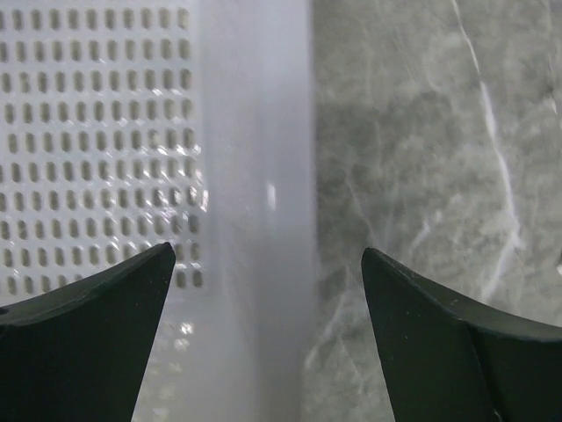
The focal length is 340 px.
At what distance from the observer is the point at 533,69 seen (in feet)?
0.654

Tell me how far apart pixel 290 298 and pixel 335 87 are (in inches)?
4.96

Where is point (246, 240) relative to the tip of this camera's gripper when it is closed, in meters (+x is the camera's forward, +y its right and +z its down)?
(0.053, -0.014, -0.002)

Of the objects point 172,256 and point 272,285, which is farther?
point 272,285

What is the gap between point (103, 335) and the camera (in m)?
0.094

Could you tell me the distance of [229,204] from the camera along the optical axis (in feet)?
0.655

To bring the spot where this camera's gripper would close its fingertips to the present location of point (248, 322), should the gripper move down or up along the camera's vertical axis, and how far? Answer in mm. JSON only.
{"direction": "down", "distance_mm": 48}

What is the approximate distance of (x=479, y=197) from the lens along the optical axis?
0.206 metres

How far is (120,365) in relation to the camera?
104 mm

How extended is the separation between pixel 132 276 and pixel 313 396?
157 mm

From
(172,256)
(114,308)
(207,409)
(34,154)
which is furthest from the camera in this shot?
(207,409)

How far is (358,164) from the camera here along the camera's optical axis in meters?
0.201

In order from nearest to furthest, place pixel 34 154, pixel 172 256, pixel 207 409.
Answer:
pixel 172 256
pixel 34 154
pixel 207 409

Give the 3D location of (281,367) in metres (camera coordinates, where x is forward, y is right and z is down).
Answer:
(0.211, 0.001, 0.095)

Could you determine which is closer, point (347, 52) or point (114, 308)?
point (114, 308)

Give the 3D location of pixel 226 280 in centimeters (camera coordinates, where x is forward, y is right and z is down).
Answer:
(20.4, -3.1, 4.0)

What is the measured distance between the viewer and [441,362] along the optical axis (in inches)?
3.03

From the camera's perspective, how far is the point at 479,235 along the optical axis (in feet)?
0.684

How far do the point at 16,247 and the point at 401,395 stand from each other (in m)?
0.214

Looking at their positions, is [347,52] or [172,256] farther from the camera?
[347,52]

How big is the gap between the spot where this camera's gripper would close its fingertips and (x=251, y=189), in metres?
0.060

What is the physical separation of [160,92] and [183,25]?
0.039 m

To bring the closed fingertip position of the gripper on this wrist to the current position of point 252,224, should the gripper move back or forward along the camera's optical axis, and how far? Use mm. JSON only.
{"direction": "forward", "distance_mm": 52}

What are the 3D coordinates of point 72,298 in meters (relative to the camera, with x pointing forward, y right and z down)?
(0.086, -0.052, 0.022)

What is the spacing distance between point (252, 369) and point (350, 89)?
0.582 feet

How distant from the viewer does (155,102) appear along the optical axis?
192 mm
